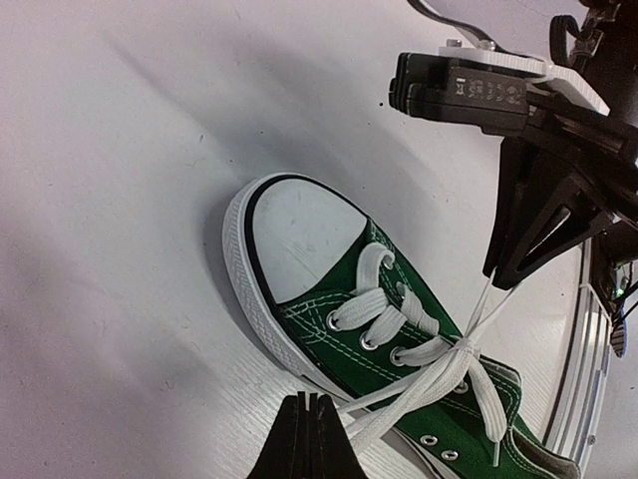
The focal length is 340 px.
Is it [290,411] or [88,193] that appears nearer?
[290,411]

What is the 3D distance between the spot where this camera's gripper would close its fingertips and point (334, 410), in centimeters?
1.6

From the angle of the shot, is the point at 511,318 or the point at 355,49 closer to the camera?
the point at 511,318

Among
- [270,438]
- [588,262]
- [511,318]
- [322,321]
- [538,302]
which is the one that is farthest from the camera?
[588,262]

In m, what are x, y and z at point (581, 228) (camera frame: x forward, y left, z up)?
(0.144, -0.147, 0.003)

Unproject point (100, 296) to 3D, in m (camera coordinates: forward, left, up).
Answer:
(0.144, 0.104, -0.032)

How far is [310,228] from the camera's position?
0.507 feet

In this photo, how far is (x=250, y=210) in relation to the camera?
0.15 m

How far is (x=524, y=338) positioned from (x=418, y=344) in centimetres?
18.1

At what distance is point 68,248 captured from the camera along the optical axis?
5.68 inches

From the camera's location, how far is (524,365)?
9.41 inches

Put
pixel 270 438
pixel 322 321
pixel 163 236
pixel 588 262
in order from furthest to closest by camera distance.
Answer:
pixel 588 262, pixel 163 236, pixel 322 321, pixel 270 438

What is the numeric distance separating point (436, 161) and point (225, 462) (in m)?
0.27

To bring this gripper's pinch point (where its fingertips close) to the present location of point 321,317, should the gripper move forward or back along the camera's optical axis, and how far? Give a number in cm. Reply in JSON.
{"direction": "forward", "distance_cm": 4.8}

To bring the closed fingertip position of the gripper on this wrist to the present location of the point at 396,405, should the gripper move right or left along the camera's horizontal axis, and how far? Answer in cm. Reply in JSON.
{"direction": "right", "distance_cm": 3.1}

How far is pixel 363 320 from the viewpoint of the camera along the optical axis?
5.46 inches

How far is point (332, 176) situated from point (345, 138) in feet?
0.13

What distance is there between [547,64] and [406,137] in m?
0.18

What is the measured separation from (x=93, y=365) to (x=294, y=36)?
29.5 centimetres

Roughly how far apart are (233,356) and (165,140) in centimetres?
13.1

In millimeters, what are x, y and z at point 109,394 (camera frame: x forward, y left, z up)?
(129, 95, -76)

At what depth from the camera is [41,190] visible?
14.7 centimetres

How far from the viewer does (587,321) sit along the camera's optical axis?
0.29 meters

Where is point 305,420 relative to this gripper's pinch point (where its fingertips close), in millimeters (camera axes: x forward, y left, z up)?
(-17, 2, 5)

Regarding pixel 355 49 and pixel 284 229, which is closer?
pixel 284 229

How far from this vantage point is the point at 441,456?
14.3 cm

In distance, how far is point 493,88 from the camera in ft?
0.34
